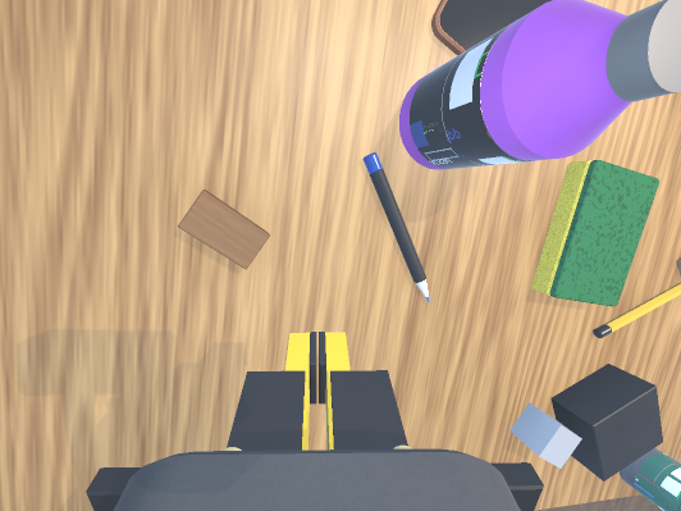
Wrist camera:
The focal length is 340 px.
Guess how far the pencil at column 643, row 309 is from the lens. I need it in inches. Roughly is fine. Roughly 13 in.
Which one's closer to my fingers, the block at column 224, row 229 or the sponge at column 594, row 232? My pick is the block.
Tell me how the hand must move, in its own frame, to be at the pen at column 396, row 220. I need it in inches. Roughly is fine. I'd say 2 in to the right, 0 in up and 5 in forward.
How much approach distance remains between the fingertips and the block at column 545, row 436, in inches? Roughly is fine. Close to 4 in.
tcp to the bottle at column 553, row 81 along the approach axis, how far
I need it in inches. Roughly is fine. About 2 in along the axis.
